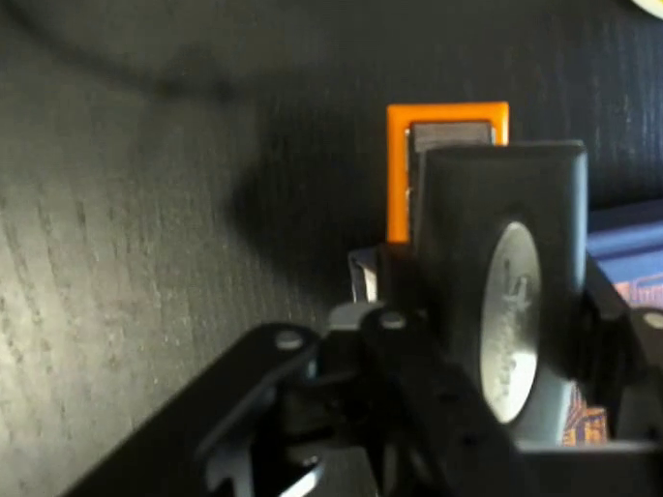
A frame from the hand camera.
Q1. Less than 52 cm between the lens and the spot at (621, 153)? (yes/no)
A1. Yes.

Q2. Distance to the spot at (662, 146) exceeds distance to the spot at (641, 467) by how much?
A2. 21.4 cm.

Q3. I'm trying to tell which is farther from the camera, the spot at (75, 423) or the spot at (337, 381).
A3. The spot at (75, 423).

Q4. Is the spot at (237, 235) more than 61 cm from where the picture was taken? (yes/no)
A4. No.

